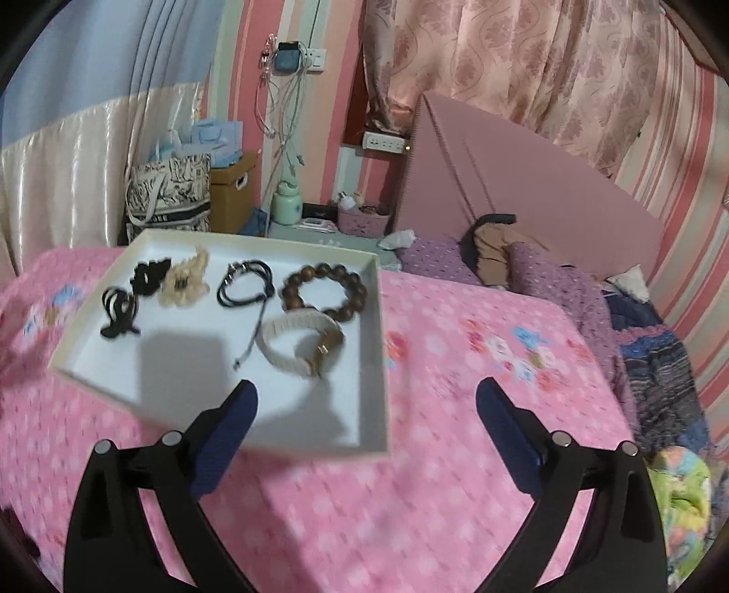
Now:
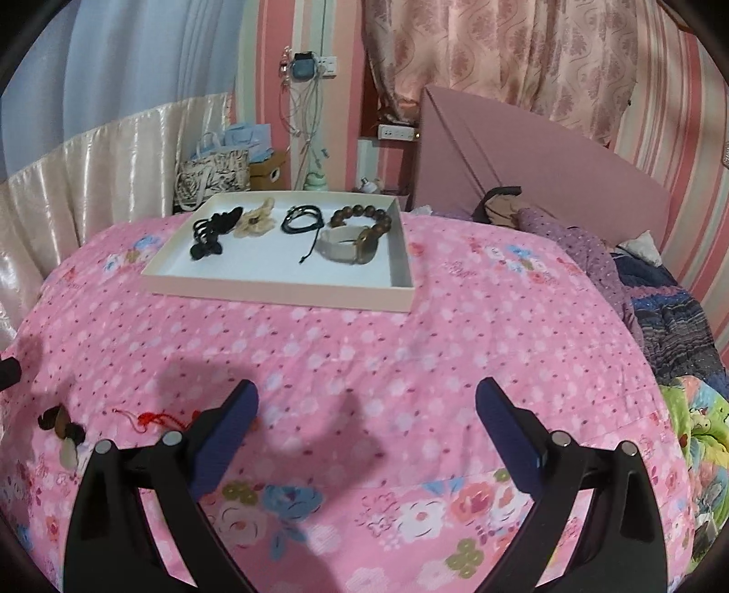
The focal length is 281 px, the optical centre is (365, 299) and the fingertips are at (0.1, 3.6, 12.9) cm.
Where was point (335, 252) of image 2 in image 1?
[282, 365]
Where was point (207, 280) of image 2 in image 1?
[113, 395]
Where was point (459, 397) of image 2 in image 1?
[433, 584]
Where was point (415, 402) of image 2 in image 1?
[379, 592]
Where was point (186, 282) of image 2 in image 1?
[91, 390]
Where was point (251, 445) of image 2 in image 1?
out of view
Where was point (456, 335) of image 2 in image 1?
[439, 500]
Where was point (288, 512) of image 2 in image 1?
out of view
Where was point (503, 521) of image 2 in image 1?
out of view
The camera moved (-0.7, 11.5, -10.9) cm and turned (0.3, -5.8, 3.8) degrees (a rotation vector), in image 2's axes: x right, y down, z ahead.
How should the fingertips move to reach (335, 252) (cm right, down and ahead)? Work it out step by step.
In image 1: (282, 365)
Lens distortion: small
Without the rotation = (282, 365) rotated by (-0.3, 5.8, -3.8) degrees = (316, 369)
Parallax in y = 369 − 252 = 117 px
Pixels from centre = 369 − 299 = 70 px
Depth = (focal length × move down − pixels from centre × move ahead) / parallax = (281 × 11.5 − 70 × (-10.9)) / 117 = (3231.5 − (-763)) / 117 = 3994.5 / 117 = 34.1 cm
Right of the camera = (x − centre x) × depth / focal length = (335 − 365) × 34.1 / 281 = -3.6 cm
Down from the camera = (y − centre y) × depth / focal length = (252 − 299) × 34.1 / 281 = -5.7 cm
Offset = (right, down, depth) − fingertips = (-3.6, -5.7, 34.1) − (0.1, 3.6, 12.9) = (-3.7, -9.3, 21.2) cm
Would the fingertips close on that exact spot? no
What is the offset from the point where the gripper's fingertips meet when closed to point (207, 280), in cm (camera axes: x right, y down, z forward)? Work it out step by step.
In image 1: (113, 395)
Lens distortion: too large to triangulate
Depth ≈ 26.7 cm
Right of the camera ≈ -16.9 cm
Down from the camera ≈ -2.1 cm
Offset = (right, down, depth) − fingertips = (-16.9, -2.1, 26.7) − (0.1, 3.6, 12.9) = (-17.0, -5.7, 13.8) cm
Would the fingertips close on that exact spot? no
